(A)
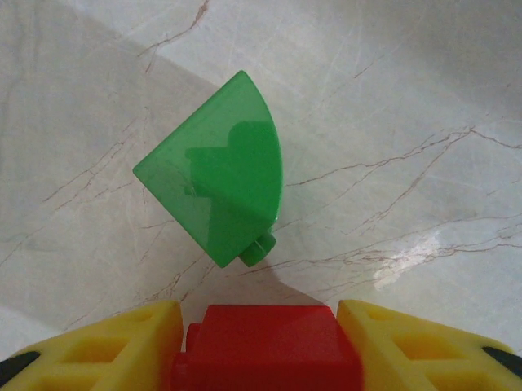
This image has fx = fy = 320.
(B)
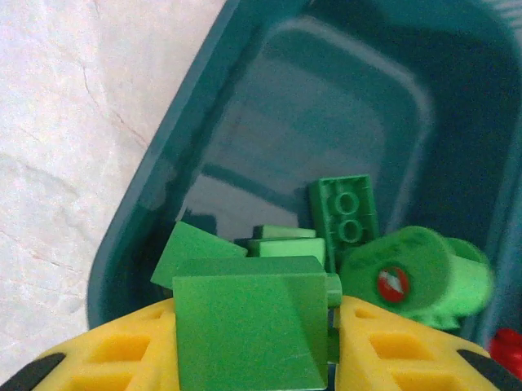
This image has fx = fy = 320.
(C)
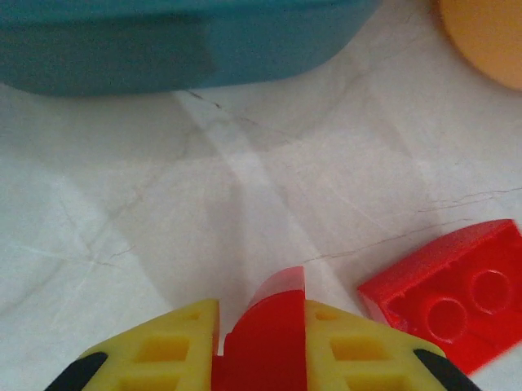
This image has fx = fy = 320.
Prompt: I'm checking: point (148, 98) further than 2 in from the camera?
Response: Yes.

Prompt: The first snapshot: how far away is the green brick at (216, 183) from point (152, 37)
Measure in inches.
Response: About 2.3 in apart.

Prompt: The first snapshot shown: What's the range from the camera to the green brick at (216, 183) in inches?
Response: 2.6 in or so.

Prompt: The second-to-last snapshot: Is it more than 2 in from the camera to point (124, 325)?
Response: Yes.

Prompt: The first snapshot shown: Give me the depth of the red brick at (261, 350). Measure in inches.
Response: I'd estimate 2.9 in.

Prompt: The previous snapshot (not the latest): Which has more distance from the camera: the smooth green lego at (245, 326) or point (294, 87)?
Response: It's point (294, 87).

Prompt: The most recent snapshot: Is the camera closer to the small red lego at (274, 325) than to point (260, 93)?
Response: Yes.

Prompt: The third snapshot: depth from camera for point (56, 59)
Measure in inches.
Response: Point (56, 59) sits about 2.6 in away.

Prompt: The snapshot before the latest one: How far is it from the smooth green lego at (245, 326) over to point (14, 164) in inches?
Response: It's about 6.7 in.

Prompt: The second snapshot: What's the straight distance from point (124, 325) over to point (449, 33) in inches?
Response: I get 8.9 in.

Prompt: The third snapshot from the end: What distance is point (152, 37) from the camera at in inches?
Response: I'd say 3.7 in.

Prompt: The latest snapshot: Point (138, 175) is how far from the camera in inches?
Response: Looks like 4.5 in.

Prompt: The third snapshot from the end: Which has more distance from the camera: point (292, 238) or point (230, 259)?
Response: That's point (292, 238).

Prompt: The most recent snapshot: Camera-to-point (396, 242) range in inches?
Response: It's about 4.5 in away.

